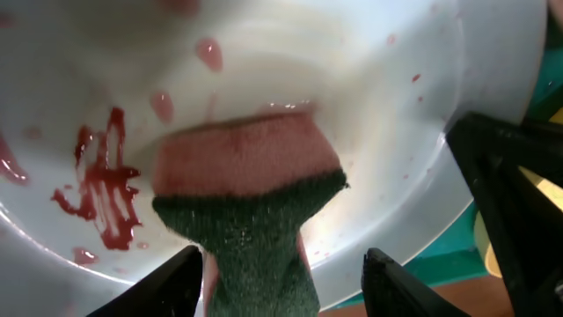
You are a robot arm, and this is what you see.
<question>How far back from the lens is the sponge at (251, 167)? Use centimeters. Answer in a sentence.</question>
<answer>The distance between the lens and the sponge at (251, 167) is 8.3 cm.</answer>
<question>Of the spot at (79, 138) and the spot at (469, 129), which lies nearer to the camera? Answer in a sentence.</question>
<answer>Weighing the spot at (79, 138) against the spot at (469, 129) for camera distance, the nearer is the spot at (79, 138).</answer>
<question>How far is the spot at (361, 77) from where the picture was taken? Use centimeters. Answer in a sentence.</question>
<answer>The camera depth at the spot at (361, 77) is 9.5 cm.</answer>
